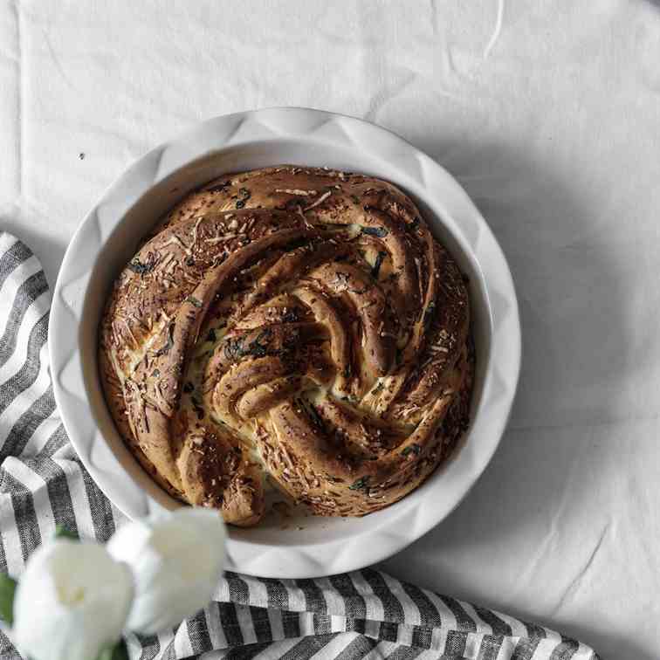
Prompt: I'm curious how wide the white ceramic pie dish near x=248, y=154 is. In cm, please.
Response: 29 cm

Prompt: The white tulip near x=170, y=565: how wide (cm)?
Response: 5 cm

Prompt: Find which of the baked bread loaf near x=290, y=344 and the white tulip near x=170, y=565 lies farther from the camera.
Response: the baked bread loaf

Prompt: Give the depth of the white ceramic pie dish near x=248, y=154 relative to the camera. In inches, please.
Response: 35 in

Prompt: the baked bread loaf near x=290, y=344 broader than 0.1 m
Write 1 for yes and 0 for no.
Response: 1

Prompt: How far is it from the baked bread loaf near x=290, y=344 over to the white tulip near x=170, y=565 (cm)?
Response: 29 cm

